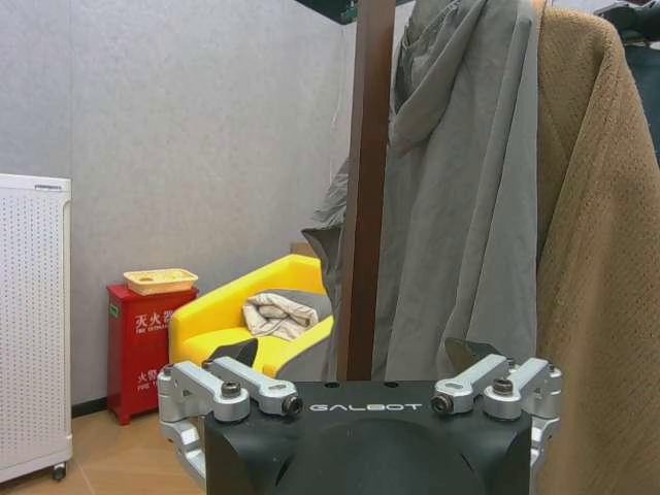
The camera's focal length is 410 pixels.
I'd like the distance from the camera to pixel <2, 149>. In m, please.
Around 1.432 m.

I need to know if pixel <504, 344> is closer than 0.14 m to the camera. (Y/N)
N.

How far away from the viewer does pixel <51, 106> sit in m?
Around 1.460 m.

